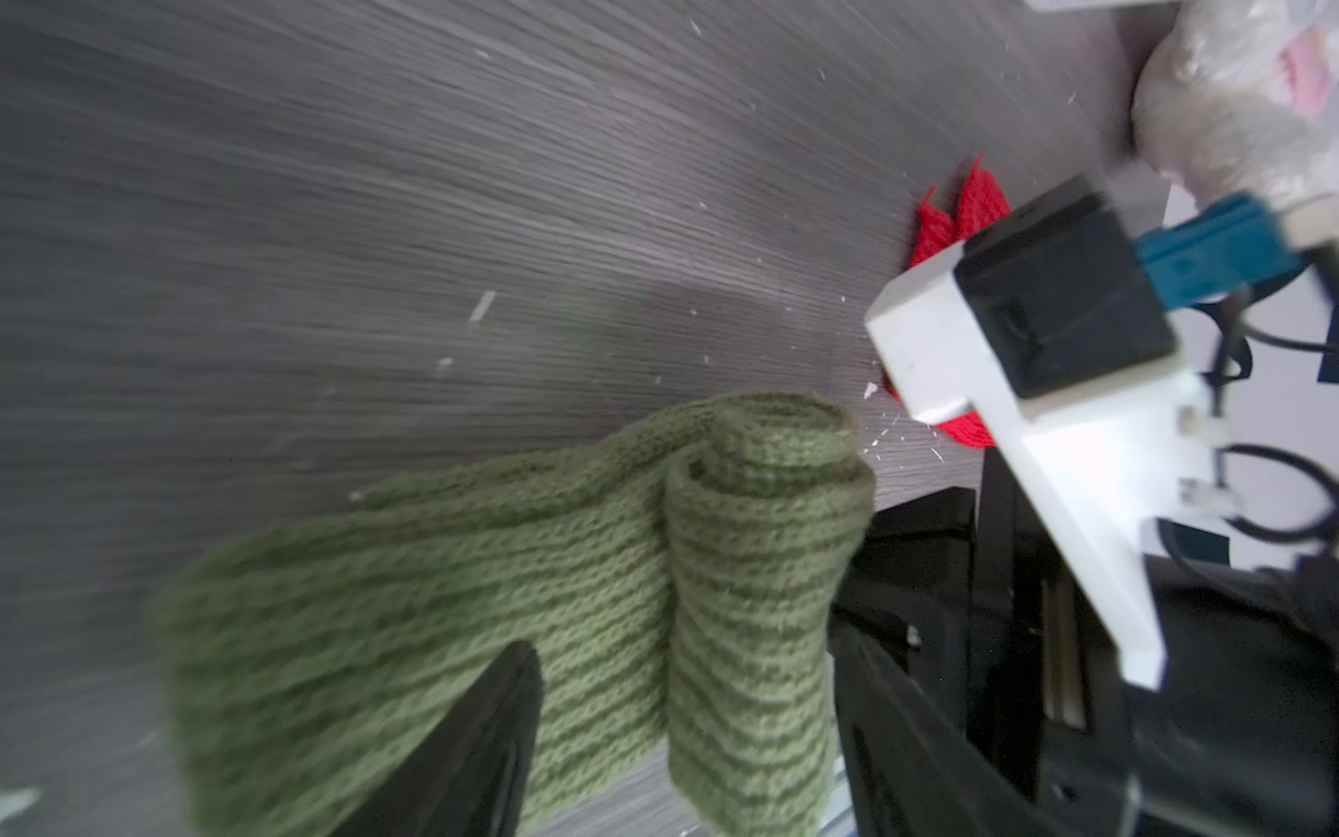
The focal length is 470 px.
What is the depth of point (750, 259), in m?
0.173
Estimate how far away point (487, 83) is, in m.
0.116
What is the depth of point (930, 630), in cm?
11.9
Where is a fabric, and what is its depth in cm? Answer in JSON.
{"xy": [657, 550], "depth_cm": 13.0}
